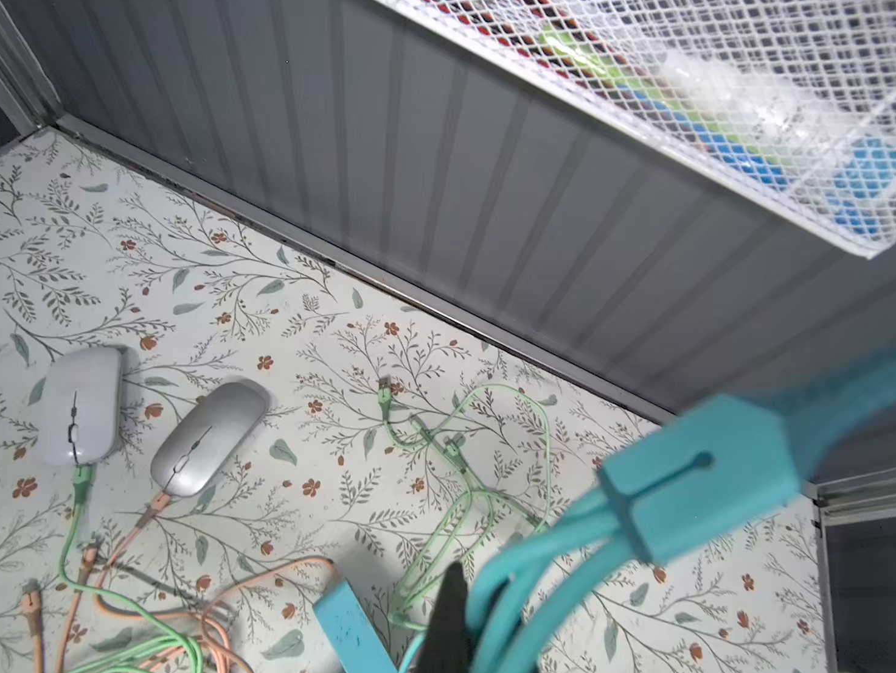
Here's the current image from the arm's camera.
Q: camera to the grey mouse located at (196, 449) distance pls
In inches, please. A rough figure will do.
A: approx. 15 inches
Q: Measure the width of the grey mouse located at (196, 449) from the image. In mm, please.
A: approx. 55 millimetres
